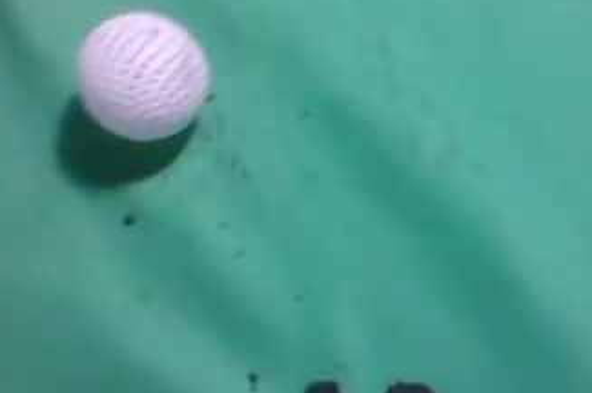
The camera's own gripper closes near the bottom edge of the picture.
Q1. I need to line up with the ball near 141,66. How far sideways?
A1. Left: 62 millimetres.

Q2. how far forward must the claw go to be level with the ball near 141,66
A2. 161 millimetres.

